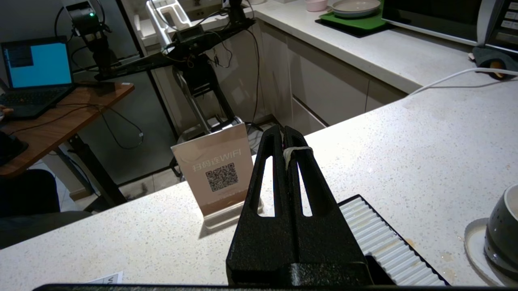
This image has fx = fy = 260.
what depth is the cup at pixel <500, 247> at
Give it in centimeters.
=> about 30.1 cm
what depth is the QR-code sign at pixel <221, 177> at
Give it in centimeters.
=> about 40.3 cm
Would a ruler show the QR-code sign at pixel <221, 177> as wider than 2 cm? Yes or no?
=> yes
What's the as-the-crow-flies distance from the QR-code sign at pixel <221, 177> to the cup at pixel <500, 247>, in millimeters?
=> about 356 mm
